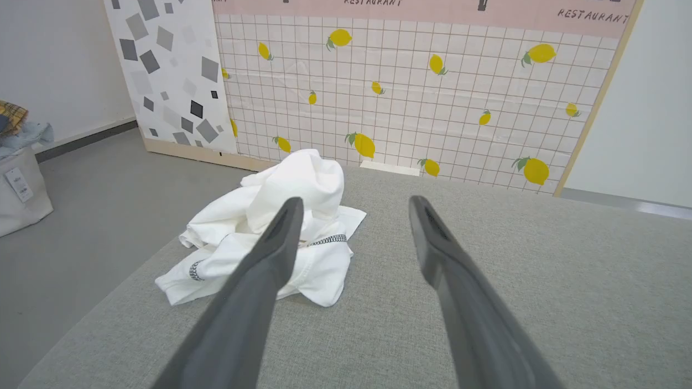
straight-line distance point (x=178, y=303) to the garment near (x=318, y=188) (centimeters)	17.7
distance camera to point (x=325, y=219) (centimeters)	26.9
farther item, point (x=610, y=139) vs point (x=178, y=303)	point (x=610, y=139)
